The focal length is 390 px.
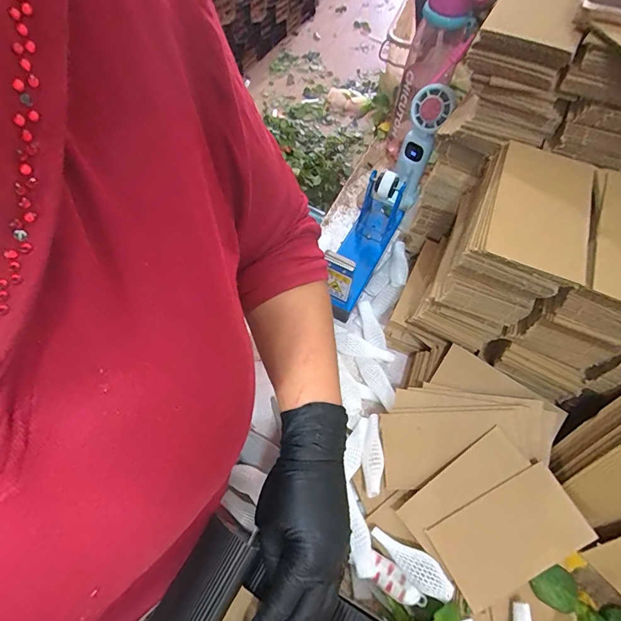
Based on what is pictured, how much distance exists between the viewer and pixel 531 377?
0.437m

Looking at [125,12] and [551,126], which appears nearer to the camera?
[125,12]

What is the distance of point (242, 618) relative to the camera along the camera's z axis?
0.294 meters

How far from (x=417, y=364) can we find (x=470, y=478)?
14.2cm

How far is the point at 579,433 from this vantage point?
0.409 m

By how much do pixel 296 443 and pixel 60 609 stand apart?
0.167 metres

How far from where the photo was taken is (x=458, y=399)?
1.414ft

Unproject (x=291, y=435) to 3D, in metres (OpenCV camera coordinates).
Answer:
(-0.014, 0.096, 0.300)

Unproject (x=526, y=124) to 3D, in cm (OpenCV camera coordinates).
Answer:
(22.0, -18.9, 39.8)

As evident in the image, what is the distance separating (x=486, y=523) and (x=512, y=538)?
0.084 feet

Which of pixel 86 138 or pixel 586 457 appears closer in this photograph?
pixel 86 138

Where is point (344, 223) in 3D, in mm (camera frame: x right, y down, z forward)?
(57, -146, 658)

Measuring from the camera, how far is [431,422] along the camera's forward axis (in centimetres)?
43.1

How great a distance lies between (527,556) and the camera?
1.250 ft

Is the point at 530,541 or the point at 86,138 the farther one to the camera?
the point at 530,541

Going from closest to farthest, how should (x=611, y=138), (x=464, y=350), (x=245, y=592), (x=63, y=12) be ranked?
1. (x=63, y=12)
2. (x=245, y=592)
3. (x=611, y=138)
4. (x=464, y=350)

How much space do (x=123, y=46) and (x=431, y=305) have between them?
14.47 inches

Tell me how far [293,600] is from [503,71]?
467 mm

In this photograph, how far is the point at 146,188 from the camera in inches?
6.41

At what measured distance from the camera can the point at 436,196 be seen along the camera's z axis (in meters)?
0.513

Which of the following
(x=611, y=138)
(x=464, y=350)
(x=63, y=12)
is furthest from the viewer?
(x=464, y=350)

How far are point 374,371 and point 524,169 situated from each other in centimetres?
28.0

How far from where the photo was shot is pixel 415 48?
2.159 ft
